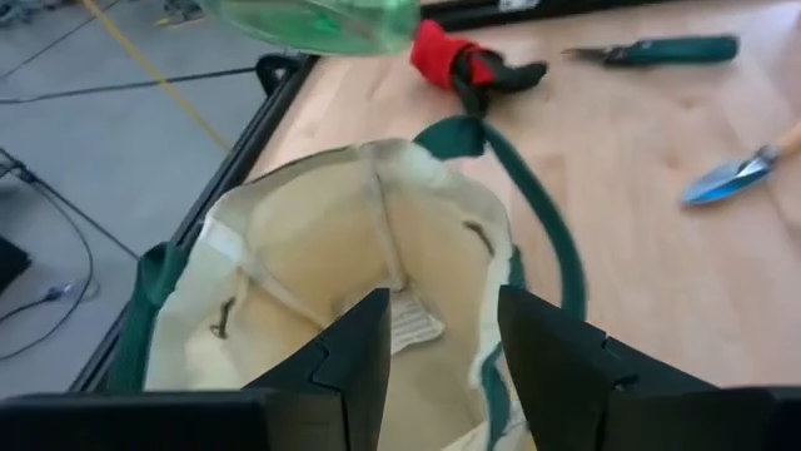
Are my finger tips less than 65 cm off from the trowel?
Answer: Yep.
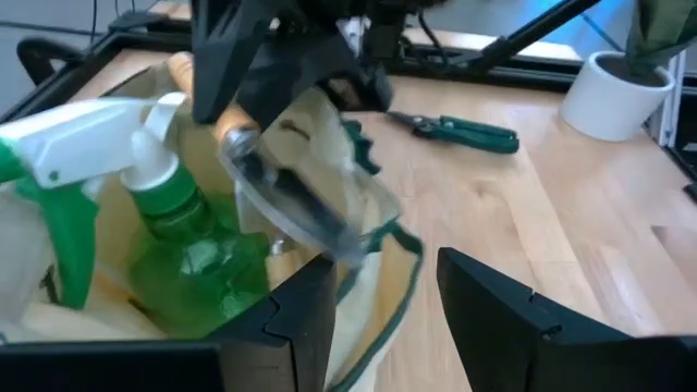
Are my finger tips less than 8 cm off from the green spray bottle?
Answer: Nope.
